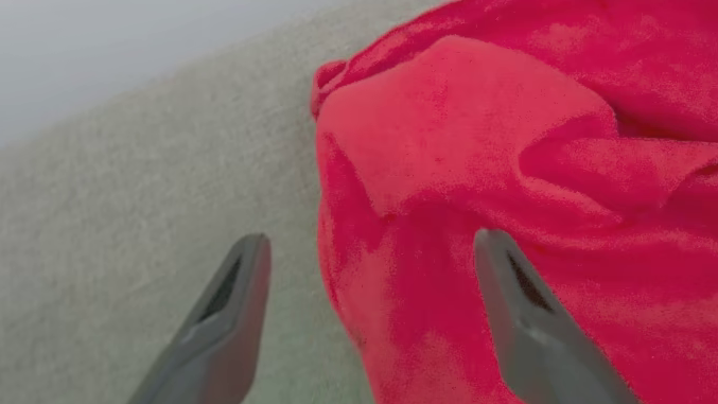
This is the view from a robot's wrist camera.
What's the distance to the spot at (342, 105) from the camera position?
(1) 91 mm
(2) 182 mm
2
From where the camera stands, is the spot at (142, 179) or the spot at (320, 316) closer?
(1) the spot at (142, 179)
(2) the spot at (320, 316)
2
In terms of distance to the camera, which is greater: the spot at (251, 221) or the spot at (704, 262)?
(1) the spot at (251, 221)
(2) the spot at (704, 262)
1
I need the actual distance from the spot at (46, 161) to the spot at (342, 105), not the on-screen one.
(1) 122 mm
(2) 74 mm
1
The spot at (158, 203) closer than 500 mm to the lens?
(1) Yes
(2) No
1
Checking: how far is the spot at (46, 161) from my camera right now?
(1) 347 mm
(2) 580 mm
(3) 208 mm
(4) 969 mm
3
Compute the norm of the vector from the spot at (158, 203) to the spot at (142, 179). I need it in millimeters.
13 mm
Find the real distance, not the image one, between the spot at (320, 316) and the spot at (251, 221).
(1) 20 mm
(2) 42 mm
2
